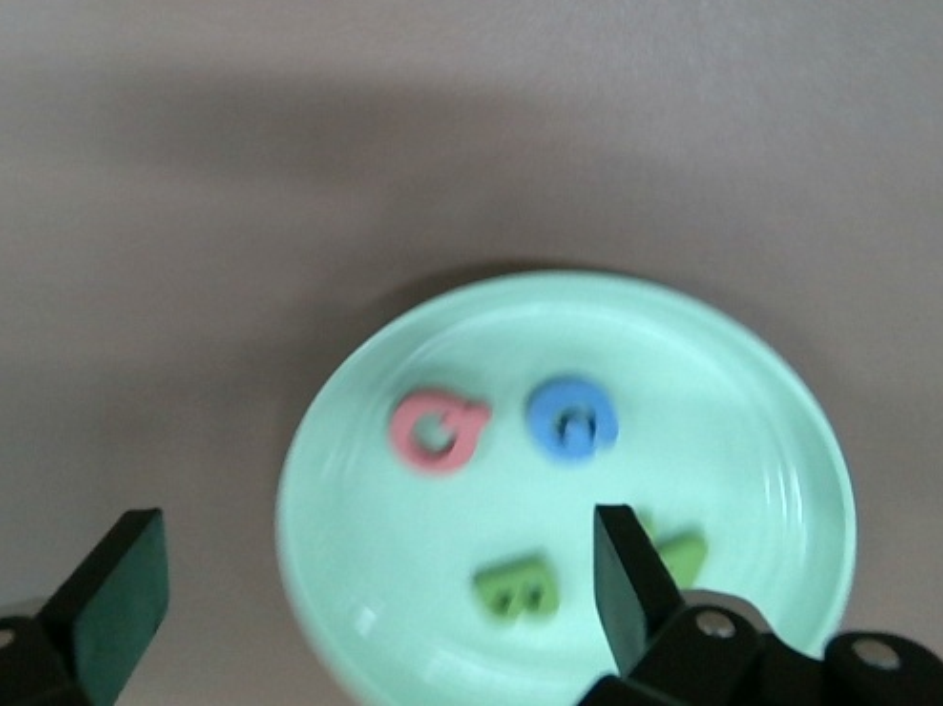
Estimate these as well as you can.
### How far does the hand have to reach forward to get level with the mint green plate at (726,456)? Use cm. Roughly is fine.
About 10 centimetres along the axis.

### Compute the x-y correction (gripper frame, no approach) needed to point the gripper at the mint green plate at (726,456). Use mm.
Shift 119 millimetres right and 26 millimetres down.

